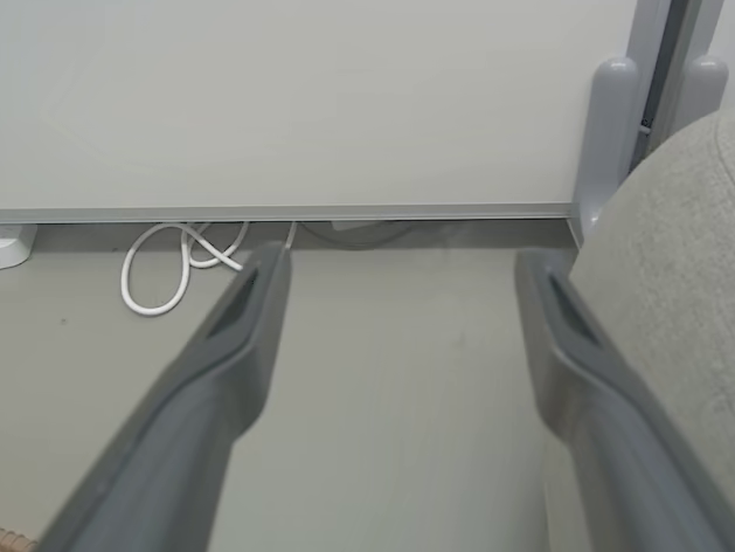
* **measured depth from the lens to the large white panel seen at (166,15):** 50.0 cm
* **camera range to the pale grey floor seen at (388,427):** 51.6 cm
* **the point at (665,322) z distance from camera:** 19.3 cm
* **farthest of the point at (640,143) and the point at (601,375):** the point at (640,143)
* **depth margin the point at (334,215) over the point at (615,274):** 40.1 cm
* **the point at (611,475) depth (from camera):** 6.6 cm
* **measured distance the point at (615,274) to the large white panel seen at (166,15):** 44.9 cm
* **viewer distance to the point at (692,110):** 51.1 cm
